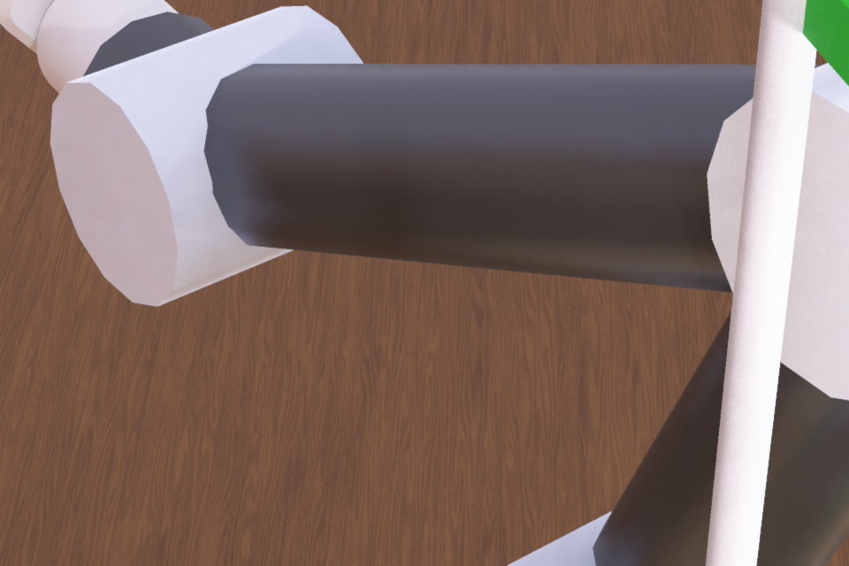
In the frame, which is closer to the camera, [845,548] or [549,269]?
[549,269]

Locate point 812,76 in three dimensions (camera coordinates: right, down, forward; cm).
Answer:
(7.1, -3.8, 45.3)

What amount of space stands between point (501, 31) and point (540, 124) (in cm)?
233.9

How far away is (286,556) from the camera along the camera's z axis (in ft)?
7.864

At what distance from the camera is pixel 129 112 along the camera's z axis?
106.3 centimetres

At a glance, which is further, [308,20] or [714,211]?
[308,20]

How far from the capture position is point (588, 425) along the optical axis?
2566 mm

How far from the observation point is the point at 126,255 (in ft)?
3.645

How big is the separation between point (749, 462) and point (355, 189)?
503 mm

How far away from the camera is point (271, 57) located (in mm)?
1101

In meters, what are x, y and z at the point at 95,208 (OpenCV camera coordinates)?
(-0.148, -0.034, 1.121)

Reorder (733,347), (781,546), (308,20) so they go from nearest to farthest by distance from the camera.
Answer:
(733,347) < (781,546) < (308,20)

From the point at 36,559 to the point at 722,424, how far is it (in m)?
1.952

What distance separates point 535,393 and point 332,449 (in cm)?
23.1

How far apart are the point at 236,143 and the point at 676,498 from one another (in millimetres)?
253

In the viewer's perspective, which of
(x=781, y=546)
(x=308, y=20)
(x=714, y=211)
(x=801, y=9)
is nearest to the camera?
(x=801, y=9)

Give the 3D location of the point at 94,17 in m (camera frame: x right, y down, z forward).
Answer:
(-0.157, -0.126, 1.184)

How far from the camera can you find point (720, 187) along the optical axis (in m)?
0.815

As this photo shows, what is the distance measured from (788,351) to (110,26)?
46.8 centimetres

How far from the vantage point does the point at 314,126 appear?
3.323 ft

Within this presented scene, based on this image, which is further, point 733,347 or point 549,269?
point 549,269

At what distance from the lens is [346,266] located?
2.795m

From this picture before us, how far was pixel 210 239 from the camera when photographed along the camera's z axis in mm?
1077
